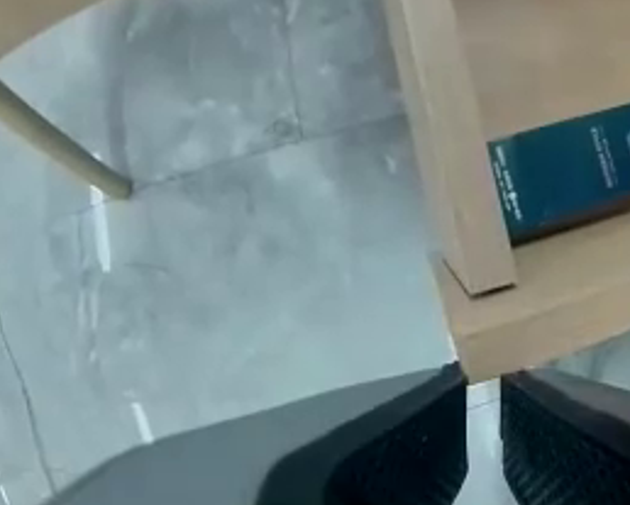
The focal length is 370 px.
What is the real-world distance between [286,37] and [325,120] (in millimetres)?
154

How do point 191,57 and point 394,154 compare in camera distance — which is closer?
point 394,154

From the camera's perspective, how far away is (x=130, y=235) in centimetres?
57.3

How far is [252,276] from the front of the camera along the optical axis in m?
0.513

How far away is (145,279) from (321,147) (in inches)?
12.18

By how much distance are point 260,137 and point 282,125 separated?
0.034 m

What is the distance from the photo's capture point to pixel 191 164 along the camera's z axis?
54.8 cm

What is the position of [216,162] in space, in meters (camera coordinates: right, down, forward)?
(-0.141, -0.120, 0.538)

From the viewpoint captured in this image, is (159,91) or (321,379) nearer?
(321,379)

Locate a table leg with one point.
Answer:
[47, 135]

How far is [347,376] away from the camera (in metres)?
0.474

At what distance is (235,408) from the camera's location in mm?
516

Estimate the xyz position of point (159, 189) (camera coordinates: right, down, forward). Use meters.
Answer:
(-0.226, -0.084, 0.562)

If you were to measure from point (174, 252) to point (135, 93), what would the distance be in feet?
0.855

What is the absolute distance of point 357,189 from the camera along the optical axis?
480mm

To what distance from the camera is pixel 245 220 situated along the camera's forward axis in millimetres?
521

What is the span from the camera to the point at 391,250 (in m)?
0.462
